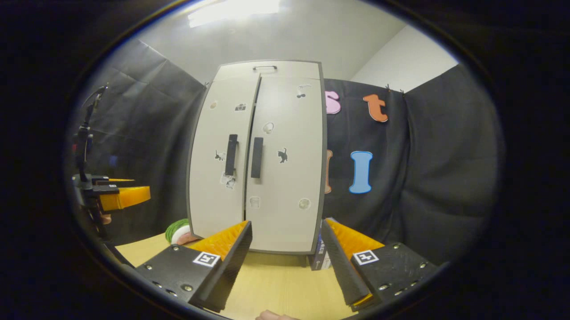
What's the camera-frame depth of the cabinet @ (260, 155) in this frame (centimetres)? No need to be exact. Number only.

47

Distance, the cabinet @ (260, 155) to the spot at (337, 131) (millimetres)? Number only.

636

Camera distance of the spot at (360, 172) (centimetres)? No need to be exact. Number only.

85

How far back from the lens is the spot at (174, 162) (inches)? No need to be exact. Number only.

29

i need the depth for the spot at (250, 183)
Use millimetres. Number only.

476

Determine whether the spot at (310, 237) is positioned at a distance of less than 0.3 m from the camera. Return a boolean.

False

